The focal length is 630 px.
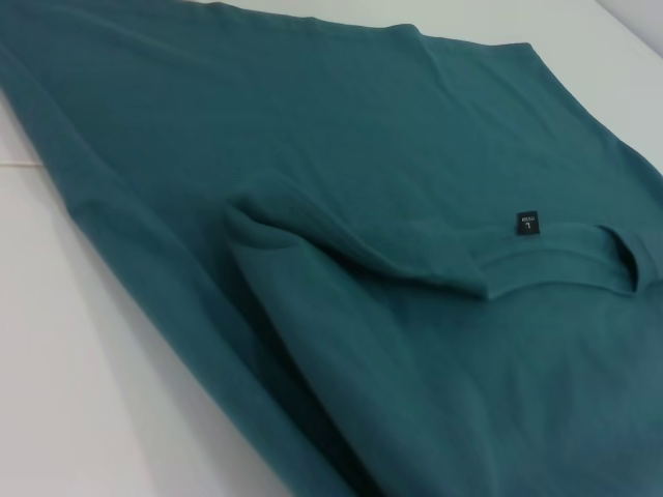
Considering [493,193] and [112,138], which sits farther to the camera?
[493,193]

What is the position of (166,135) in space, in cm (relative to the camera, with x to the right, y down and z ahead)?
(-9.4, -7.0, 37.3)

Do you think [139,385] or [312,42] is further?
[312,42]

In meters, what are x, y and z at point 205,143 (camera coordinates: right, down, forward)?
(-0.072, -0.066, 0.381)

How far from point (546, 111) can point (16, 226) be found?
1.551 ft

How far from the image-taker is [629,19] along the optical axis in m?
0.909

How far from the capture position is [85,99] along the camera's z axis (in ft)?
1.211

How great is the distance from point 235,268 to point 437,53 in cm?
35.8

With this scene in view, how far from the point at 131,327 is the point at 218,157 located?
0.140 metres

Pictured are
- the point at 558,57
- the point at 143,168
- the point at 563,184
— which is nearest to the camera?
the point at 143,168

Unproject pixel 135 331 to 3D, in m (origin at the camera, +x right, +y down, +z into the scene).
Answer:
(-0.081, 0.034, 0.270)

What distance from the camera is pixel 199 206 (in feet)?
1.122

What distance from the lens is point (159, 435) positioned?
0.242m

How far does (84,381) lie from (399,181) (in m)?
0.250

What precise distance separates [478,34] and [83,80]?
1.428ft

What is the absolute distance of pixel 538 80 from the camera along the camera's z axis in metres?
0.631

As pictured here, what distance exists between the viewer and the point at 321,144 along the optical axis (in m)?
0.425

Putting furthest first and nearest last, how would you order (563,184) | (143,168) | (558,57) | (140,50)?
(558,57), (563,184), (140,50), (143,168)

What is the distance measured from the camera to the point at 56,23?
40.2 centimetres

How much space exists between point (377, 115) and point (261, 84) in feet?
0.298

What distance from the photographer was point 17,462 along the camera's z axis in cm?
21.7

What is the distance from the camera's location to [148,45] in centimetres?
42.4

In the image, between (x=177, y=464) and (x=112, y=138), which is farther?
(x=112, y=138)
